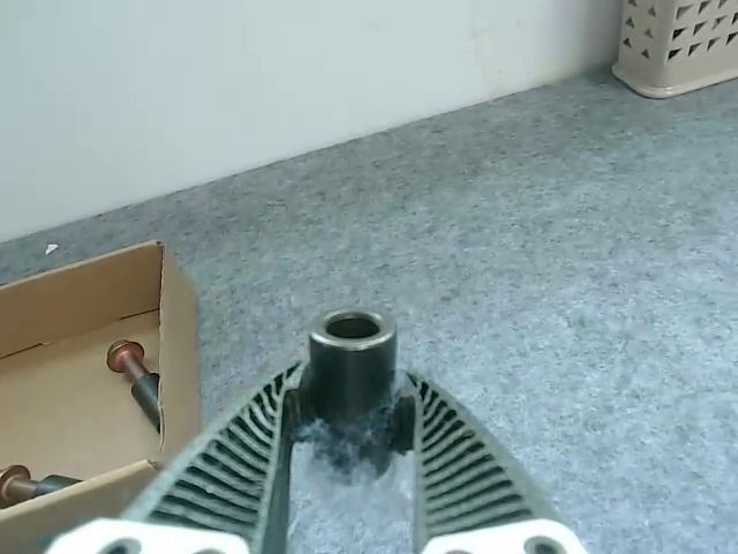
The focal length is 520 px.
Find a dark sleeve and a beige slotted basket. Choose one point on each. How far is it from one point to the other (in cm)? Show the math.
Dark sleeve: at (351, 362), depth ≈ 10.2 cm
Beige slotted basket: at (679, 40), depth ≈ 38.7 cm
Difference across the image ≈ 29.8 cm
Depth difference = 38.7 - 10.2 = 28.5 cm
Distance = √(difference across the image² + depth difference²) = √(29.8² + 28.5²) = 41.2 cm
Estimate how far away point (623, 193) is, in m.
0.35
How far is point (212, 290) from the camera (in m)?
0.35
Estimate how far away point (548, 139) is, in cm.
40.7
